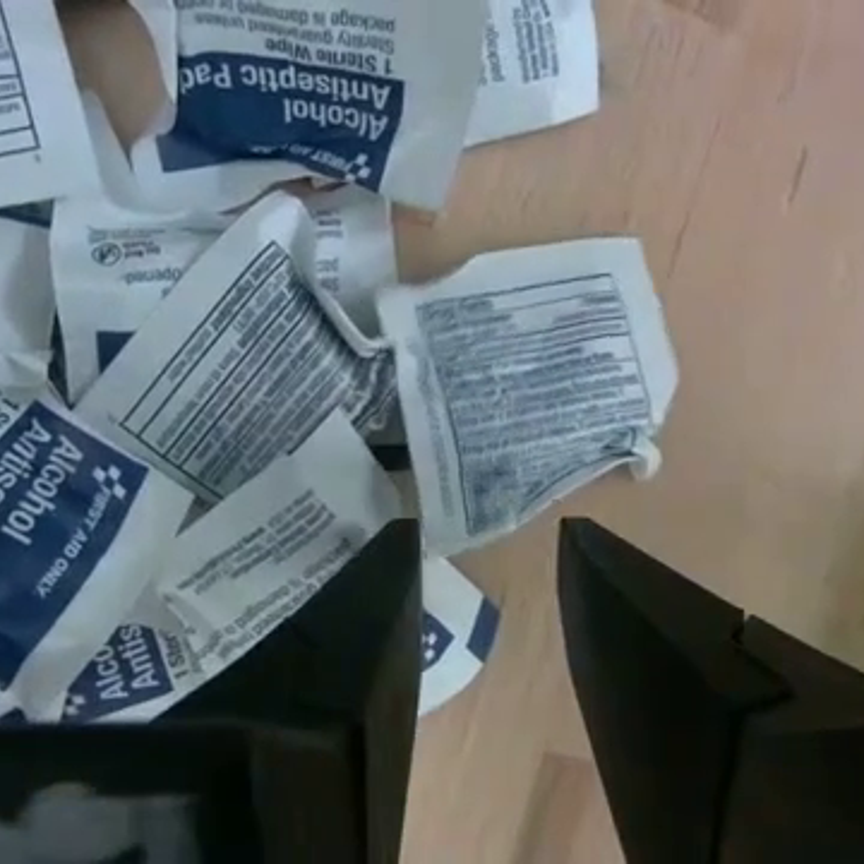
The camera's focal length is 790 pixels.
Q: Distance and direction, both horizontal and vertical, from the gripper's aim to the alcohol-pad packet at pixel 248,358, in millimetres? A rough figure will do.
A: left: 39, up: 24
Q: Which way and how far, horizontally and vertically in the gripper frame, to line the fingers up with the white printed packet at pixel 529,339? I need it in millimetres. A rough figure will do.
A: right: 6, up: 24
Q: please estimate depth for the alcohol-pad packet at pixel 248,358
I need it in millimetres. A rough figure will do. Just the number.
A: 121
